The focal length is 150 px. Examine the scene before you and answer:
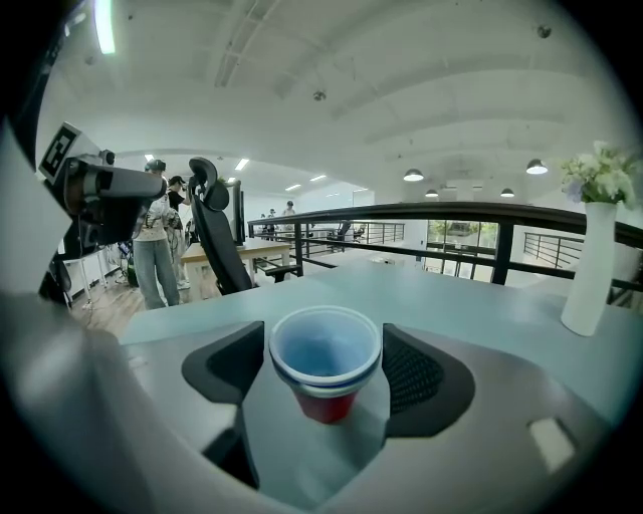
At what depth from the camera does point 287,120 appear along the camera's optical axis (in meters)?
2.562

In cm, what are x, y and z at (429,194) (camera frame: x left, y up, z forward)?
(-405.6, 218.4, 489.8)

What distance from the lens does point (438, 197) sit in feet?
16.149

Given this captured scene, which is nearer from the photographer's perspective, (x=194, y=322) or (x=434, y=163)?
(x=194, y=322)

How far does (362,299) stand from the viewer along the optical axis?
33.9 centimetres

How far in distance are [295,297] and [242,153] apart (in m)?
3.125

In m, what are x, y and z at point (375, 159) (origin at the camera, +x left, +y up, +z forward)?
(-1.753, 3.098, 4.489)

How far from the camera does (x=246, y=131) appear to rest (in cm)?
220.5

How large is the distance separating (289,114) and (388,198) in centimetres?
471.8

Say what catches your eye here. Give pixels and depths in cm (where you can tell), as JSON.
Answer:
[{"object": "table", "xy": [442, 300], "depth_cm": 29.7}, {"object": "red cup", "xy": [325, 366]}]

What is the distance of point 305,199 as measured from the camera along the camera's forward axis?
6632mm

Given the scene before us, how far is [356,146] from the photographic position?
3.865 metres

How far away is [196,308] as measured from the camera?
272 mm

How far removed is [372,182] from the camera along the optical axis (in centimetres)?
490.5

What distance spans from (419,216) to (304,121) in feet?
11.712

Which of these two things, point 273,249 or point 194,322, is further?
point 273,249

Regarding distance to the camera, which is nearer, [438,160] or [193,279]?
[193,279]

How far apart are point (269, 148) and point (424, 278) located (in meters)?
3.399
